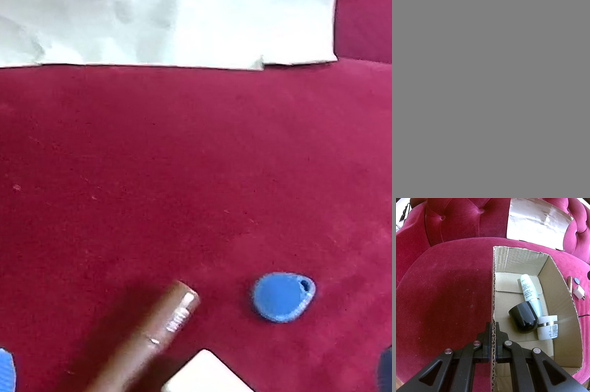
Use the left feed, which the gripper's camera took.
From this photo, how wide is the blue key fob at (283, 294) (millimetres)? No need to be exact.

33

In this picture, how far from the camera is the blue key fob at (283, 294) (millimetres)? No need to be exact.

224

